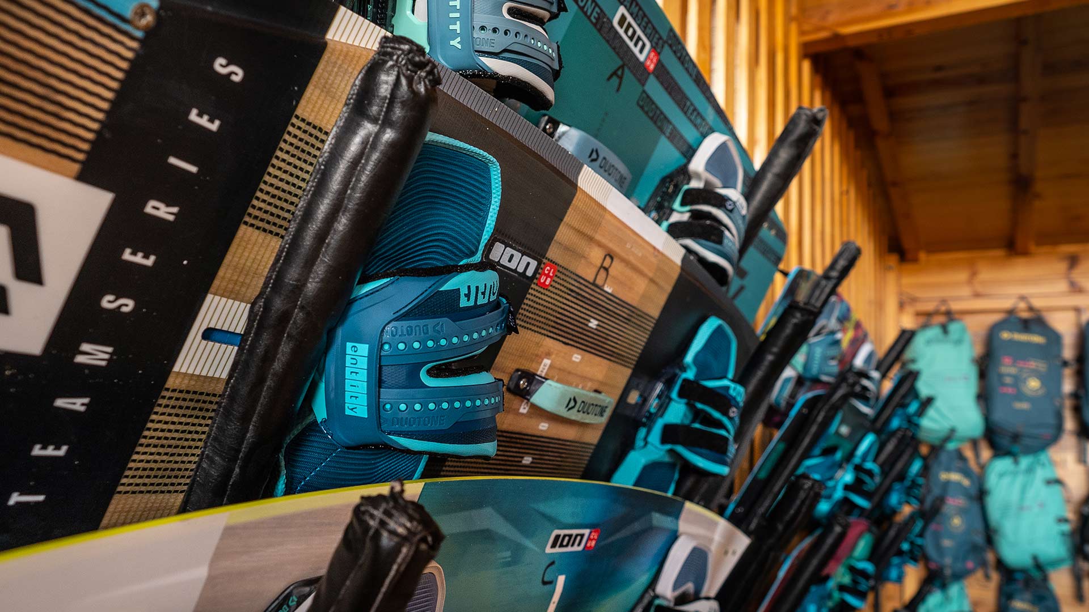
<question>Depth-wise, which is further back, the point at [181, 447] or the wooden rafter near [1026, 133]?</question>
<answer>The wooden rafter near [1026, 133] is more distant.</answer>
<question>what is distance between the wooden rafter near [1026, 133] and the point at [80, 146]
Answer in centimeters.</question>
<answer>Roughly 478.8 cm in a straight line.</answer>
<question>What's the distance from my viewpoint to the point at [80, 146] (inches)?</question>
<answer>29.7 in from the camera.</answer>
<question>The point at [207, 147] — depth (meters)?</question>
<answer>About 0.830 m.</answer>
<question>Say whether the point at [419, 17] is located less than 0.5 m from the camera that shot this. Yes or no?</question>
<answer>no</answer>
